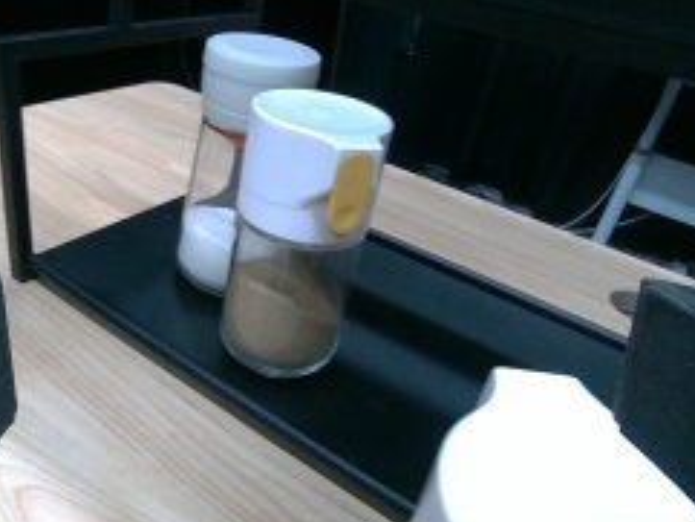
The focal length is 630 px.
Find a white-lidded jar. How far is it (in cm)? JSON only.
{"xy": [318, 131], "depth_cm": 23.7}
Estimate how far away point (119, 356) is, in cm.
32.0
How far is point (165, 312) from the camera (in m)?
0.339
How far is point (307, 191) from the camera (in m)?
0.244
